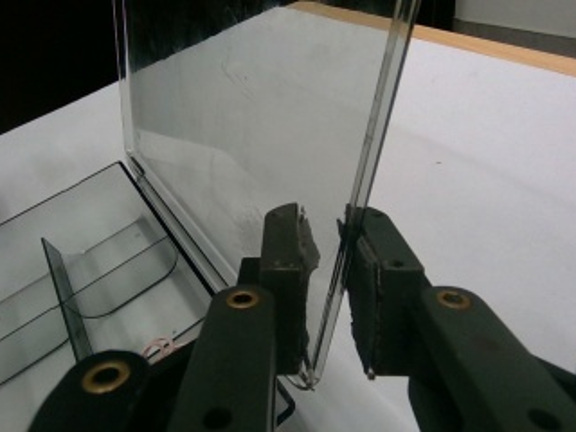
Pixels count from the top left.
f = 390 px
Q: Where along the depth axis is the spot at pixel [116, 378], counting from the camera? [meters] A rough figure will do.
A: 0.06 m
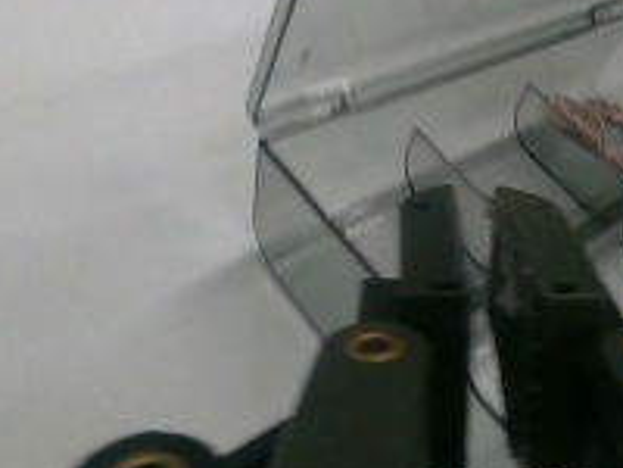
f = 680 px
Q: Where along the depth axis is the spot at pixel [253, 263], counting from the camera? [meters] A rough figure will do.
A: 0.21 m
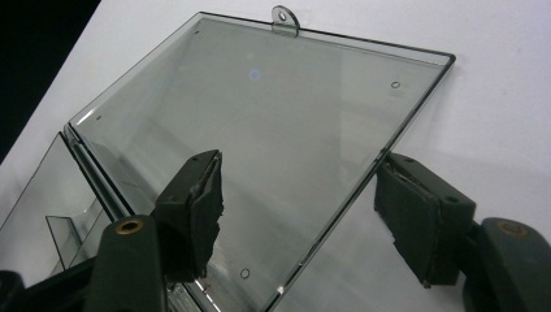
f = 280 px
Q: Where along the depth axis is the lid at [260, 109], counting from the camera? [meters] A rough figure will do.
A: 0.15 m
